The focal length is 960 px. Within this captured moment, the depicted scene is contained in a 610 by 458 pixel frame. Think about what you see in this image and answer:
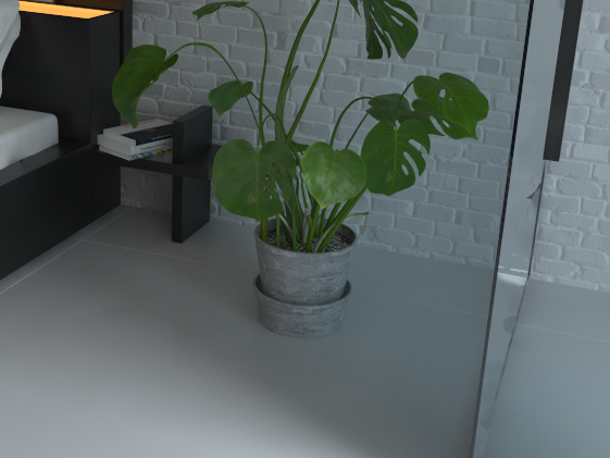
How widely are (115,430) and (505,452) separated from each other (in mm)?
929

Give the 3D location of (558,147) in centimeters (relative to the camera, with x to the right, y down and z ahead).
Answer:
(47, -15, 177)

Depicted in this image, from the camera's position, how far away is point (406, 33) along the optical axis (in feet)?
8.08

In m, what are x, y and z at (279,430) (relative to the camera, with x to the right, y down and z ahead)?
(-0.06, 0.49, 2.38)

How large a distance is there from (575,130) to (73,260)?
6.54 ft

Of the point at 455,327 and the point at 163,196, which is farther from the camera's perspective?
the point at 163,196

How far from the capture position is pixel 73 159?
3.29 m

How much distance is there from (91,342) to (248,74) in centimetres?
119

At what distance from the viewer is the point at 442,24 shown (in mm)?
3166

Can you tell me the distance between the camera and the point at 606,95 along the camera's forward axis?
172cm

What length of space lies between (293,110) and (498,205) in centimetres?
80

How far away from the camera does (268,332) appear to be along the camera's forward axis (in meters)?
2.85

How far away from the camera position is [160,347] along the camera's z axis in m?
2.73

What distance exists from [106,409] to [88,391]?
0.10 meters

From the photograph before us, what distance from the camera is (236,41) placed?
11.2 feet

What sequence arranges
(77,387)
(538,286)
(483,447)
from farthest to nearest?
(77,387)
(483,447)
(538,286)

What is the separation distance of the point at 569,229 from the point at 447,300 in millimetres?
1329

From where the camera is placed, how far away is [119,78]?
2.58 metres

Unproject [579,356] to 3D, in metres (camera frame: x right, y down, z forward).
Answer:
(0.54, 0.25, 1.90)

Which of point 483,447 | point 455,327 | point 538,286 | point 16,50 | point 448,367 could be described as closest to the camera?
point 538,286

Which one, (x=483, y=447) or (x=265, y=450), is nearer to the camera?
(x=483, y=447)

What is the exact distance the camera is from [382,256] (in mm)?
3449

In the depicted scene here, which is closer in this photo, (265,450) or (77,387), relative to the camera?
(265,450)
